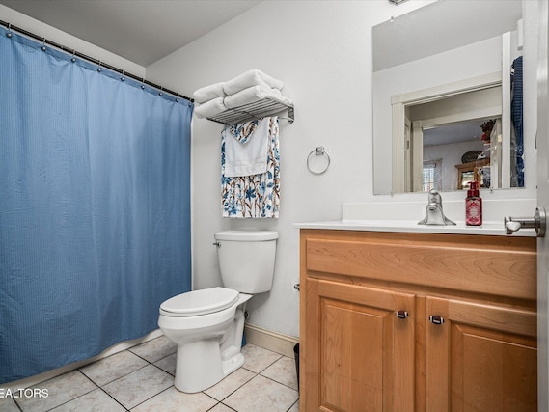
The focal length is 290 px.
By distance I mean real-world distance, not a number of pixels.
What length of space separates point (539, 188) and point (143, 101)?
2.18 meters

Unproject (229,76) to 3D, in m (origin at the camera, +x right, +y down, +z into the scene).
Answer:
(-0.34, -0.96, 2.14)

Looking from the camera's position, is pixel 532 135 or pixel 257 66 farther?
pixel 257 66

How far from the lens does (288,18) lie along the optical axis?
72.9 inches

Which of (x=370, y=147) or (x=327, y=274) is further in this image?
(x=370, y=147)

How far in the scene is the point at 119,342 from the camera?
1.87 m

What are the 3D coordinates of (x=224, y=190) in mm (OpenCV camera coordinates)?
(-357, -110, 2047)

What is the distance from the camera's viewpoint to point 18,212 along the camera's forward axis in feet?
4.79

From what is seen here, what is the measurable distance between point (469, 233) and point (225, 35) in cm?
211

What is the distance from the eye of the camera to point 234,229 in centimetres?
212

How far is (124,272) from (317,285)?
1.38 meters

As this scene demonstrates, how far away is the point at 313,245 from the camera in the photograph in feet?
3.94

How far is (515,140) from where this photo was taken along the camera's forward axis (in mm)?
1212

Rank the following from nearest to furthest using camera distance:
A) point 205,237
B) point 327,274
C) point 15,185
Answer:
point 327,274, point 15,185, point 205,237

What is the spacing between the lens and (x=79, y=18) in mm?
2076

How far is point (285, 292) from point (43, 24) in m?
2.61

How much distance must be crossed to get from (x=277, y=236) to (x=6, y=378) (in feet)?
5.12

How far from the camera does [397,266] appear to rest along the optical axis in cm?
101

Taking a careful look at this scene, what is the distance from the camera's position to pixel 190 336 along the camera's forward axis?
144 cm

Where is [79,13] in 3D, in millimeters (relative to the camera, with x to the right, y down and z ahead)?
(-1373, -1358, 2016)

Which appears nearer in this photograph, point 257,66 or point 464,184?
point 464,184

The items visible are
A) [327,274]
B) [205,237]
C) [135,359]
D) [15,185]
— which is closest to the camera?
[327,274]

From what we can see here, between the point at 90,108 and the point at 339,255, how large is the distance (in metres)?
1.71
